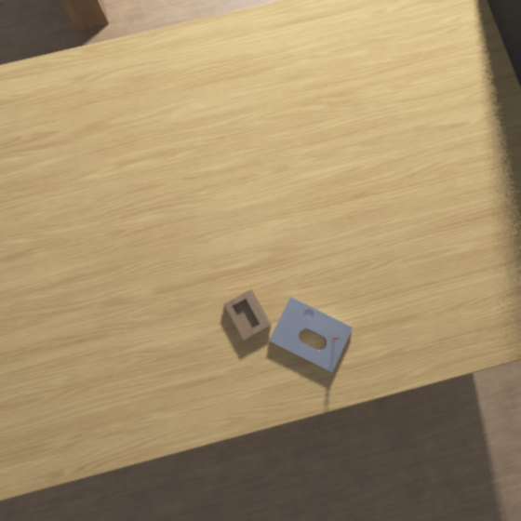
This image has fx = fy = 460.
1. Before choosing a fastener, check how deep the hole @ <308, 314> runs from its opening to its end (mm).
5mm.
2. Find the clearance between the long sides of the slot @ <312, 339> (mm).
27mm.
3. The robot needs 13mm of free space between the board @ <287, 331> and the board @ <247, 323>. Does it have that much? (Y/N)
N.
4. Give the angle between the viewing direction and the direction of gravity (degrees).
10 degrees.
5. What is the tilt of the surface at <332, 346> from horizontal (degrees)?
0 degrees.
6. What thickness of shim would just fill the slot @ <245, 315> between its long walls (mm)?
29mm.
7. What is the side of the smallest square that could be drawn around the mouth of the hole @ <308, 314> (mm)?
19mm.
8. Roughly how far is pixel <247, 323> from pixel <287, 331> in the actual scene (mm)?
76mm.
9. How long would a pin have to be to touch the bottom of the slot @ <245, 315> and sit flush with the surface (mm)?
12mm.
